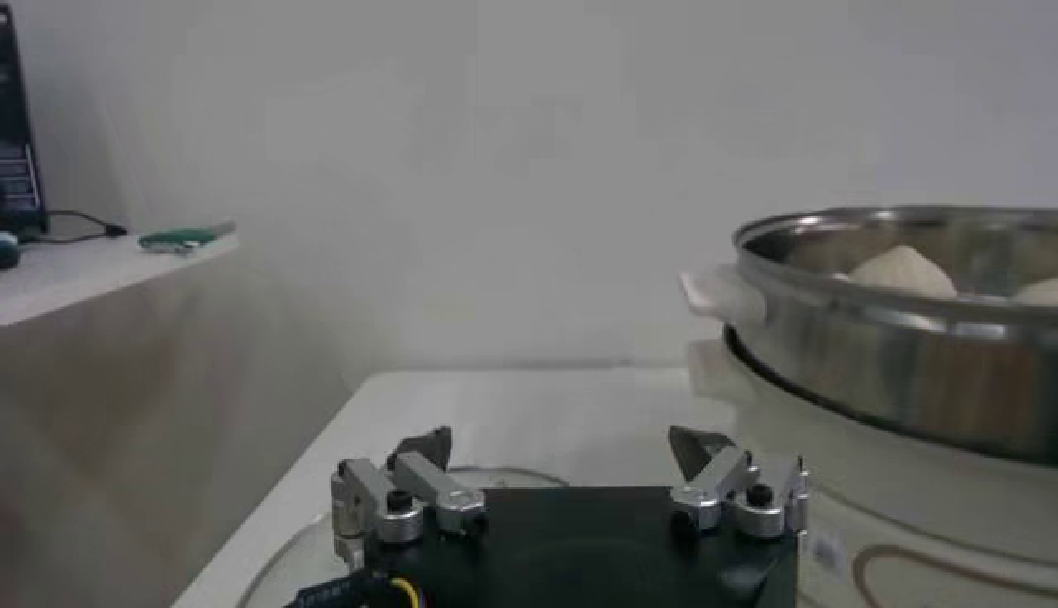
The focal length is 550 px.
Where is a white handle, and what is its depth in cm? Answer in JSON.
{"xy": [724, 298], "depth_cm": 34.0}
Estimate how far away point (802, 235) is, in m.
0.44
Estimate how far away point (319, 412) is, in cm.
78.0
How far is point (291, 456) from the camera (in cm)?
80.9
